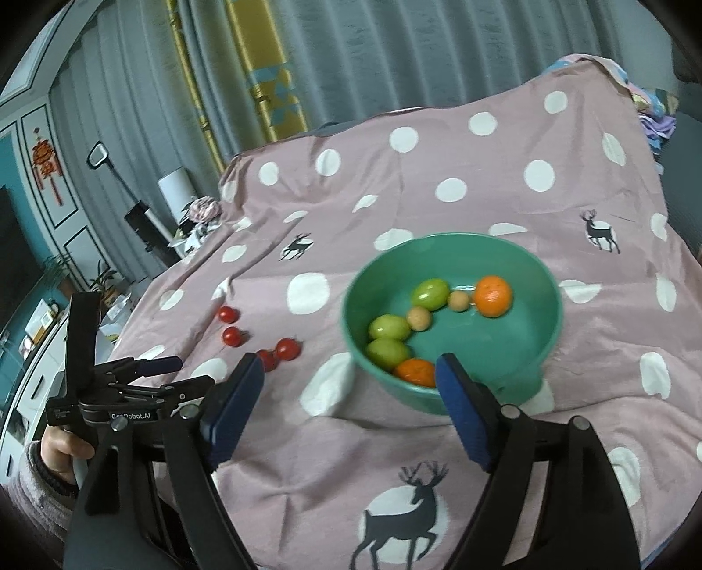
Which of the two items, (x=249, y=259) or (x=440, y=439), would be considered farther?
(x=249, y=259)

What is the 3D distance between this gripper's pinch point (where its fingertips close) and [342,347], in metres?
0.148

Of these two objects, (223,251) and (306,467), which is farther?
(223,251)

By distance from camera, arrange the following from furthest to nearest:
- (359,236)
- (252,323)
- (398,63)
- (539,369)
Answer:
(398,63) → (359,236) → (252,323) → (539,369)

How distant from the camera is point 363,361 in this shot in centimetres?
19.3

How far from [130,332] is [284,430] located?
1.635ft

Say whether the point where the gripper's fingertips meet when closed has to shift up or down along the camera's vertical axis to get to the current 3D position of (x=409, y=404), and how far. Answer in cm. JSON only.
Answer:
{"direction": "down", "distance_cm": 6.3}

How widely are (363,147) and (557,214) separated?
0.467m

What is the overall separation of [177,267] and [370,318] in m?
0.590

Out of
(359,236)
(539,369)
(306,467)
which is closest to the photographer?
(539,369)

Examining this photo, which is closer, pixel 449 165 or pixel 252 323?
pixel 252 323

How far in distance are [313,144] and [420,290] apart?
0.522m

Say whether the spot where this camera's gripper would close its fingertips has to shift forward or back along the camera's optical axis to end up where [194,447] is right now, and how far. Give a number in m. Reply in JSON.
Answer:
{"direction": "back", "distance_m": 0.074}

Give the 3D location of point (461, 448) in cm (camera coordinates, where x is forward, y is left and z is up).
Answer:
(17.9, -8.9, -13.2)

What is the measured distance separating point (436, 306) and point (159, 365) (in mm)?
326

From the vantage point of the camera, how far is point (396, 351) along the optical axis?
0.246m

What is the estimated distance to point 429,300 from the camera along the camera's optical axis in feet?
0.983

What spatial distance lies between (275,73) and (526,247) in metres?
1.131

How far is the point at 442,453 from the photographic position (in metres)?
0.181

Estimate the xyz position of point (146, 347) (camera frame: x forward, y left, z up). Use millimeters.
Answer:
(406, 405, -120)

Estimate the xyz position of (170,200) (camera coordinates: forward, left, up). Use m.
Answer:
(1.088, 0.921, 0.437)

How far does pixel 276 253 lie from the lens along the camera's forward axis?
0.539 meters

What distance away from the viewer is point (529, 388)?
139 mm

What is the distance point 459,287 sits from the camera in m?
0.312

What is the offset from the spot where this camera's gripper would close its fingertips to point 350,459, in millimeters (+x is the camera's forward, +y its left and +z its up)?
(46, 3, -95)

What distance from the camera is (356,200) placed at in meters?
0.633

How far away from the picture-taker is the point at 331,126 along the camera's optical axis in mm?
688
